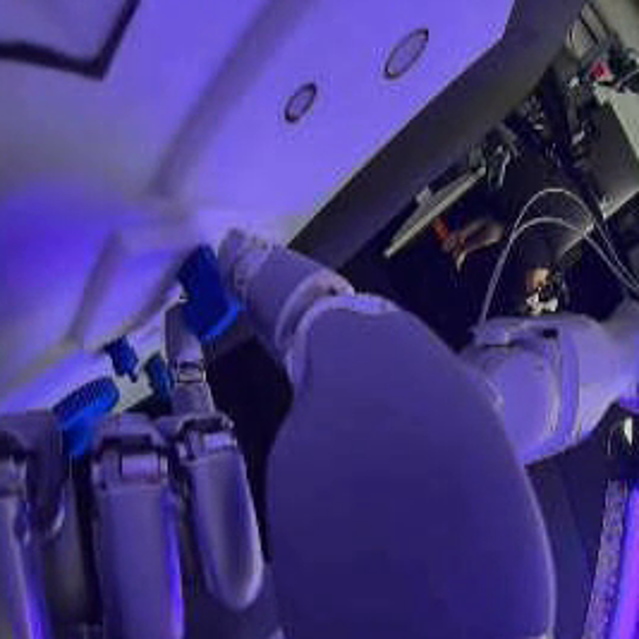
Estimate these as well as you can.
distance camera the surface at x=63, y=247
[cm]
approx. 6.1 cm
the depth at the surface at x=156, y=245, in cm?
approx. 9.3 cm
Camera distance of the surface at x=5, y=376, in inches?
approx. 2.8 in
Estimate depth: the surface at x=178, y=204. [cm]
approx. 8.7 cm
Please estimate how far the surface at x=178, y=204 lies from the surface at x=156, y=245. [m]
approx. 0.015 m
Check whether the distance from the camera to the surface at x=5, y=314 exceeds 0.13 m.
nope
